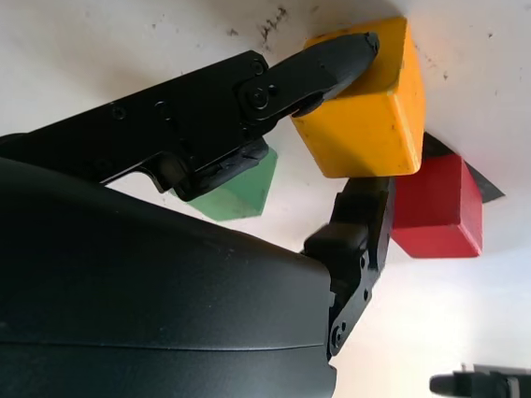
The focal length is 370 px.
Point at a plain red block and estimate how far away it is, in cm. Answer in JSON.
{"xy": [437, 213], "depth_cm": 20.4}
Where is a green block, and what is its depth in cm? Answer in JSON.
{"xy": [240, 197], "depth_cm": 22.8}
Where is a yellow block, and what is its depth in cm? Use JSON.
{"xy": [365, 132], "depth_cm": 14.3}
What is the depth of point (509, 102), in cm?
17.9
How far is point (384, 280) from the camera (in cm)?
44.3
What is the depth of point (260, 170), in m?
0.245
